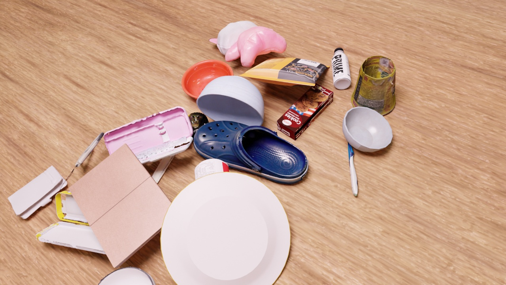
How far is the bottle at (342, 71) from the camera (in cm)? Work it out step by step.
Opposite edges: (337, 47), (343, 89)
Physical size: about 10.2 cm
Size in pixels = sqrt((343 - 337)^2 + (89 - 47)^2) = 42 px
Focal length: about 360 px
Depth = focal length * physical size / size in pixels = 360 * 10.2 / 42 = 87.4 cm
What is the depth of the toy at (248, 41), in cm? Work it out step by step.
Opposite edges: (210, 41), (286, 41)
Physical size: about 19.3 cm
Size in pixels = 286 - 210 = 76 px
Depth = focal length * physical size / size in pixels = 360 * 19.3 / 76 = 91.4 cm
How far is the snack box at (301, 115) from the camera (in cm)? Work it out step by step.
Opposite edges: (326, 88), (283, 133)
Physical size: about 14.1 cm
Size in pixels = sqrt((326 - 283)^2 + (133 - 88)^2) = 62 px
Depth = focal length * physical size / size in pixels = 360 * 14.1 / 62 = 81.9 cm
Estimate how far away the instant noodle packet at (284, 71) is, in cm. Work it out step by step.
Opposite edges: (246, 71), (322, 73)
Physical size: about 17.7 cm
Size in pixels = sqrt((322 - 246)^2 + (73 - 71)^2) = 76 px
Depth = focal length * physical size / size in pixels = 360 * 17.7 / 76 = 83.8 cm
